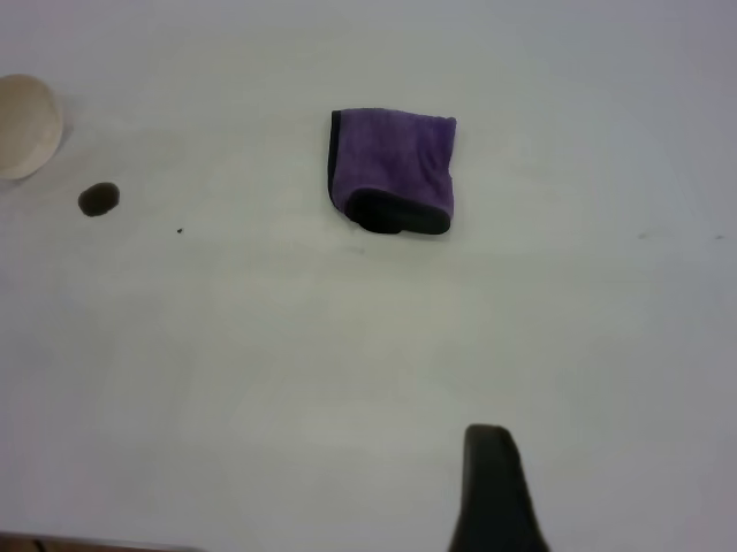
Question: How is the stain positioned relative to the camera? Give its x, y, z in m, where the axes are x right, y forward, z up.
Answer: -0.222, 0.597, 0.070

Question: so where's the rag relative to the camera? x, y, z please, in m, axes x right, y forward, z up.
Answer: 0.027, 0.586, 0.094

